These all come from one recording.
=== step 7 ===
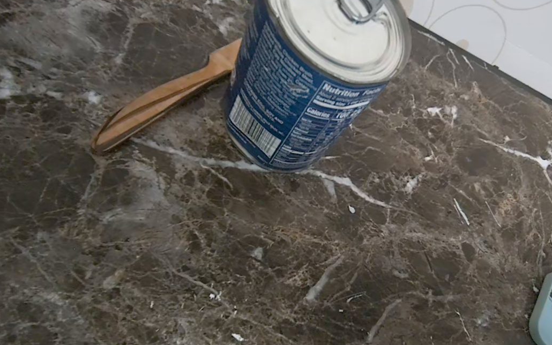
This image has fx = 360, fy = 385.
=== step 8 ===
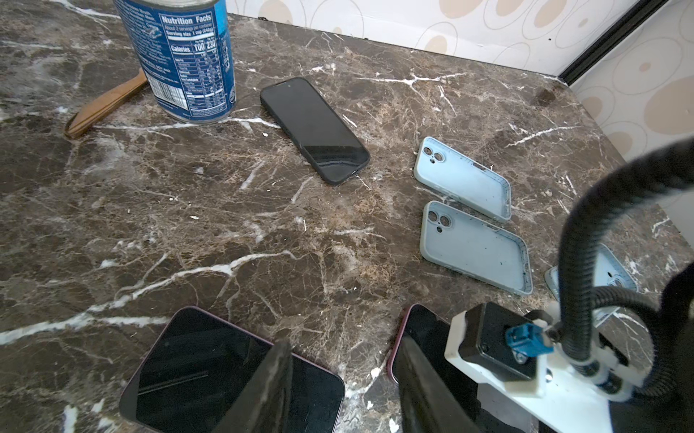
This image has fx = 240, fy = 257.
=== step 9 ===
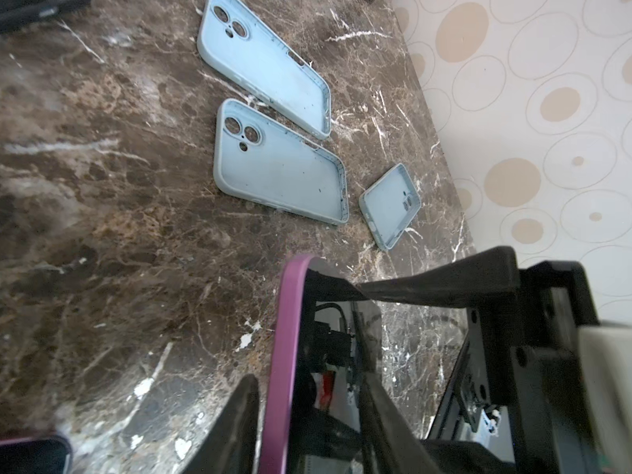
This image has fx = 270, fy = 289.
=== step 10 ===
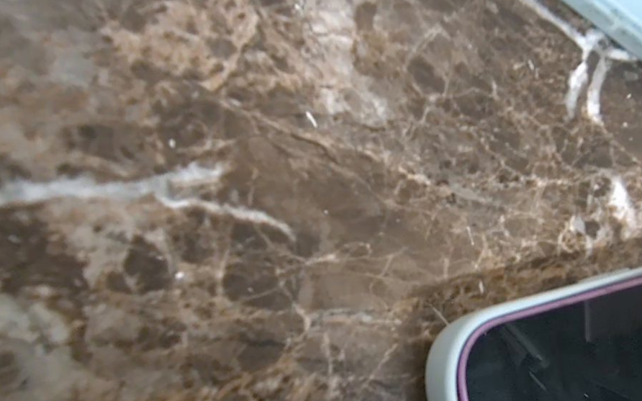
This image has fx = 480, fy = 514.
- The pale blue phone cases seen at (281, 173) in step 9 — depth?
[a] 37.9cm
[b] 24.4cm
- [b]
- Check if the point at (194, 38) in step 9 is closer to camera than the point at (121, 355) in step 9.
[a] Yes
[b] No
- [b]
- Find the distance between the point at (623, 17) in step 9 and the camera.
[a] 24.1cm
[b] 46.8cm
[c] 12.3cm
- [b]
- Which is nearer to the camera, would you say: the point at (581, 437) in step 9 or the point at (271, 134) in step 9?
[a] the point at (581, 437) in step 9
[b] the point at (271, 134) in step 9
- [a]
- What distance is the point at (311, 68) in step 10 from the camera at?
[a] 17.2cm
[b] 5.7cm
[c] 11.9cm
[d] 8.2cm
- [c]
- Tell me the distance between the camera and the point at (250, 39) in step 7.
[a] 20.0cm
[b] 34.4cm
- [a]
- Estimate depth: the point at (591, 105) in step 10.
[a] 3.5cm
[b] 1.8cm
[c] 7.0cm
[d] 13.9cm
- [d]
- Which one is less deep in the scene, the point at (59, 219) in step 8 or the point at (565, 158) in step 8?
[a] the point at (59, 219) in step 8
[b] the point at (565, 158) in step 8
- [a]
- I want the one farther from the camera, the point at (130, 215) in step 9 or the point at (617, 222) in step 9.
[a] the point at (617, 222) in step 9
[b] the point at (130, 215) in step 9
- [a]
